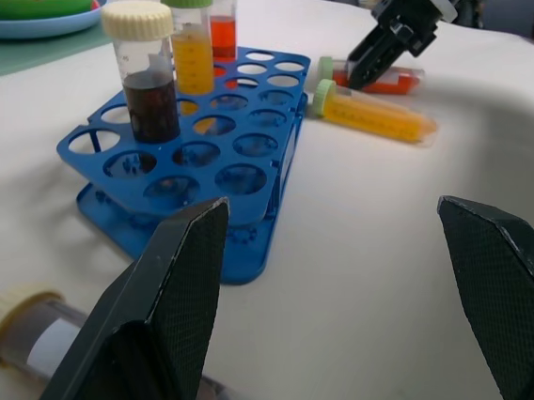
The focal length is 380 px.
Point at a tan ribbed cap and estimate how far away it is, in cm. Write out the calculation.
Pixel: (136, 21)
Edges: (102, 20), (172, 20)
Apparent span = 172 - 102 = 70 px
Physical span ≈ 3.5 cm
Depth = focal length × physical span / apparent span = 380 × 3.5 / 70 = 19.0 cm
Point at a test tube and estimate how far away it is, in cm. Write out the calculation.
Pixel: (350, 108)
Edges: (314, 94), (430, 137)
Apparent span = √((430 - 314)² + (137 - 94)²) = 124 px
Physical span ≈ 11.3 cm
Depth = focal length × physical span / apparent span = 380 × 11.3 / 124 = 34.6 cm
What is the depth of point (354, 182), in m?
0.28
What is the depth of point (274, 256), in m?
0.22
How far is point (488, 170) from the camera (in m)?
0.30
